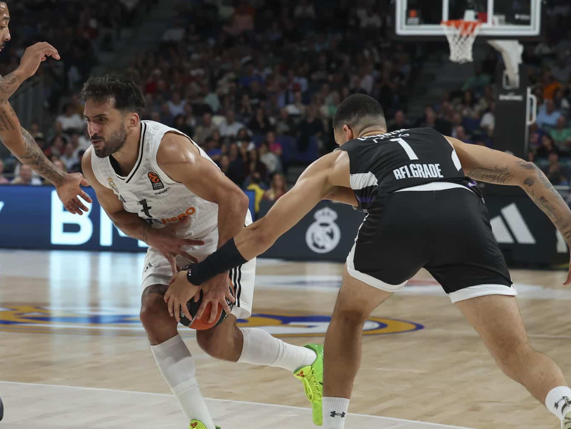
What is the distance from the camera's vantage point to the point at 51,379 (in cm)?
660

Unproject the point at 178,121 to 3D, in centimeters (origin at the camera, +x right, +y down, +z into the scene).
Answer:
(-198, -171, 1970)

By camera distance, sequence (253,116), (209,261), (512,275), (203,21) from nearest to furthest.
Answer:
(209,261), (512,275), (253,116), (203,21)

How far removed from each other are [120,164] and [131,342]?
11.3 ft

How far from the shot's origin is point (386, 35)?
72.3 ft

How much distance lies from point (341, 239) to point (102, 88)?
10930 millimetres

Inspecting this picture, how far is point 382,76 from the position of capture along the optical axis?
20619mm

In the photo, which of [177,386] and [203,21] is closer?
[177,386]

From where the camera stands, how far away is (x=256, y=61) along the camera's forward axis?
22356mm

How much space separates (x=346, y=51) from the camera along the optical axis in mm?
21983

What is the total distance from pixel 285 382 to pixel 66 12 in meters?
19.9

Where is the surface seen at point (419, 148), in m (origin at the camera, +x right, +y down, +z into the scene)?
(0.56, -0.27, 4.52)

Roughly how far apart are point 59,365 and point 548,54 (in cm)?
1562

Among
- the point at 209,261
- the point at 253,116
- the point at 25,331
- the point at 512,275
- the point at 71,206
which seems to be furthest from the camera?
the point at 253,116

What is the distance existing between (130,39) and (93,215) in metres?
9.33

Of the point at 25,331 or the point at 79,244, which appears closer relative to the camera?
the point at 25,331

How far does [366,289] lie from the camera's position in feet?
14.7

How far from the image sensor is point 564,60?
2028 centimetres

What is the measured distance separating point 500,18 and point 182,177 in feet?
33.7

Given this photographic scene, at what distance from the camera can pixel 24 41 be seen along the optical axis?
24.4 meters

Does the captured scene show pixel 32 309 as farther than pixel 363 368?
Yes

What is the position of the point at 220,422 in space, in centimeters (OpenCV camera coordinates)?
(-33, 107, 546)

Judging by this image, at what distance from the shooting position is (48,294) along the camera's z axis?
11.3m
